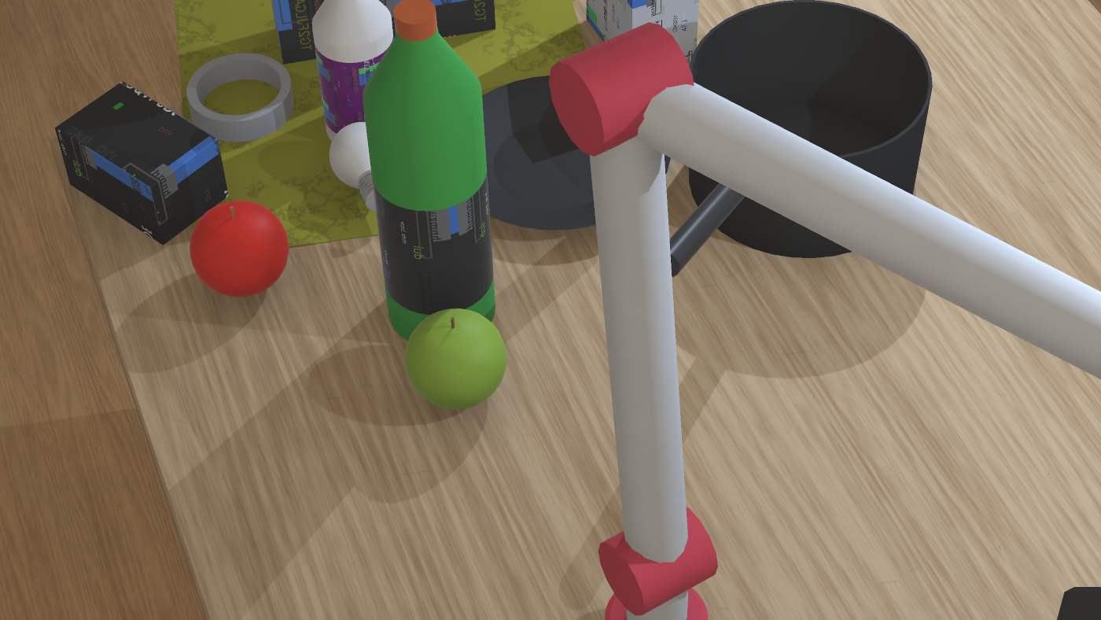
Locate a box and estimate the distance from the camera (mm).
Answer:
[142, 162], 1728 mm

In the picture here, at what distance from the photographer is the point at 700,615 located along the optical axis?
1.449 meters

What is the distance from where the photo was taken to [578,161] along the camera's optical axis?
5.937 ft

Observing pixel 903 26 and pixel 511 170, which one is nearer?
pixel 511 170

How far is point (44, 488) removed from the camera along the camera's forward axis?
2507mm

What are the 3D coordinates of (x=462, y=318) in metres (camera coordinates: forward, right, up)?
(1.596, -0.068, -0.006)

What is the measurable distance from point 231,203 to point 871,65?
562 millimetres

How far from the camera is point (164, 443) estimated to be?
5.287ft

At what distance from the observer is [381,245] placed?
162.3 centimetres

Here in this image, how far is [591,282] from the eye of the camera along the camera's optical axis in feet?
5.636

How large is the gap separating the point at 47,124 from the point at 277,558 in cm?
157.5

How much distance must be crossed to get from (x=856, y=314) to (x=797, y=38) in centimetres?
27.0

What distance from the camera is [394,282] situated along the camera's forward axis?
1635mm

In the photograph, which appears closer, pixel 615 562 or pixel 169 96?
pixel 615 562

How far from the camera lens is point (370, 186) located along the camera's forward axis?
1.744 metres

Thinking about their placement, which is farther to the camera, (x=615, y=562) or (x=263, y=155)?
(x=263, y=155)

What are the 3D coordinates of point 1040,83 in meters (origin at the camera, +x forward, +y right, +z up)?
(1.872, 0.441, 0.204)

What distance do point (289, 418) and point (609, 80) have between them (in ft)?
1.970
